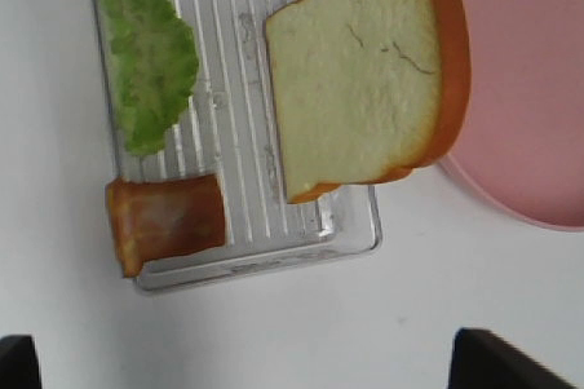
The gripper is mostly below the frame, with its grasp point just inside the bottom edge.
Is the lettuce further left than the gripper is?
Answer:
yes
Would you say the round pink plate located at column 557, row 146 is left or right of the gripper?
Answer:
right
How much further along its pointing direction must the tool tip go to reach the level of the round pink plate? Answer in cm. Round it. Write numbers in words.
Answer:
thirty centimetres
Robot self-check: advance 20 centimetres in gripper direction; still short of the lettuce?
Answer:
yes
